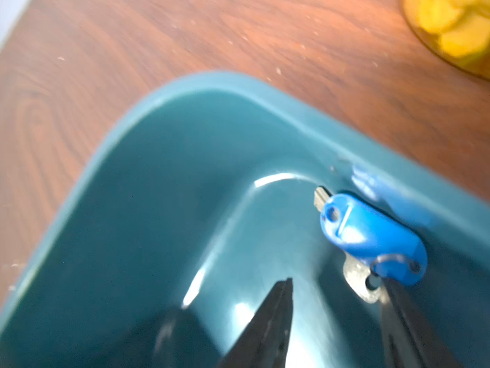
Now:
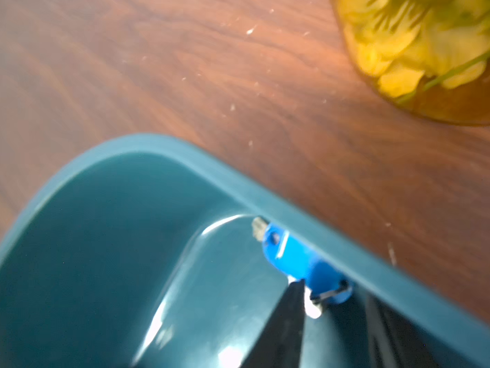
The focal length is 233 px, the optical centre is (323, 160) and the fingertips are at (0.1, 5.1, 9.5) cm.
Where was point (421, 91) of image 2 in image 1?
out of view
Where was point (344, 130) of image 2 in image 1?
[396, 95]
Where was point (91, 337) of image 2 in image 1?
[149, 274]
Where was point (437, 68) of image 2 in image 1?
out of view
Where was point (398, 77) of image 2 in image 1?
[462, 35]
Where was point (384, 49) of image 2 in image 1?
out of view
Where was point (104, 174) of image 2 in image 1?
[178, 113]
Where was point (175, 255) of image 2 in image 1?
[222, 210]
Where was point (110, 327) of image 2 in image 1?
[165, 268]
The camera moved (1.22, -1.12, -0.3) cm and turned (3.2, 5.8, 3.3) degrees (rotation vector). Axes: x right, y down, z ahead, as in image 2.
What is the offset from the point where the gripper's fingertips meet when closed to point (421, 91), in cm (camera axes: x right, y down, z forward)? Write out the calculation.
Same point in image 1: out of view, so can't triangulate
Depth by eye ~ 10.6 cm
Right of the camera ~ 4.4 cm
Down from the camera ~ -3.0 cm
From the fingertips = (right, down, depth) - fingertips = (4.4, -3.0, 10.6) - (0.1, 5.1, 9.5) = (4.3, -8.1, 1.1) cm
Between the fingers? no
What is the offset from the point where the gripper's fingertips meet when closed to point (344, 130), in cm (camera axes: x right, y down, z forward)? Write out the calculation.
Same point in image 1: (396, 95)
Lens distortion: small
Without the rotation = (396, 95) rotated by (-3.2, -5.8, -3.3) degrees = (367, 107)
Shift in x = 367 - 344 = 23 px
Pixels from centre = 367 - 323 = 44 px
Depth = (focal length * move right - pixels from centre * move ahead) / shift = (233 * 1.22 - 44 * (-0.3)) / 23 = (284.26 - (-13.2)) / 23 = 297.46 / 23 = 12.9 cm
Right of the camera = (x - centre x) * depth / focal length = (344 - 323) * 12.9 / 233 = 1.2 cm
Down from the camera = (y - centre y) * depth / focal length = (130 - 160) * 12.9 / 233 = -1.7 cm
From the fingertips = (right, down, depth) - fingertips = (1.2, -1.7, 12.9) - (0.1, 5.1, 9.5) = (1.1, -6.8, 3.4) cm
Between the fingers? no
